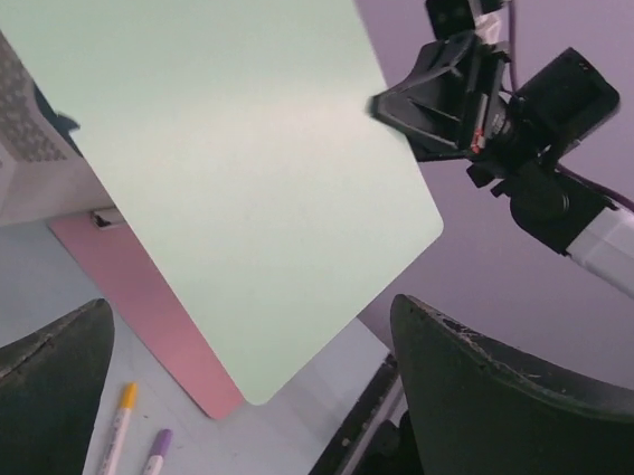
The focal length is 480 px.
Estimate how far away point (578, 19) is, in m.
0.633
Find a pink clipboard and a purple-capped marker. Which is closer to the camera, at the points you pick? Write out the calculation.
Pink clipboard: at (109, 253), depth ≈ 59.7 cm
Purple-capped marker: at (162, 442), depth ≈ 44.5 cm
Compare the depths: 44.5 < 59.7
Closer: purple-capped marker
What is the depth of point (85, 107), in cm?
24.7
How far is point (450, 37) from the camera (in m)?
0.390
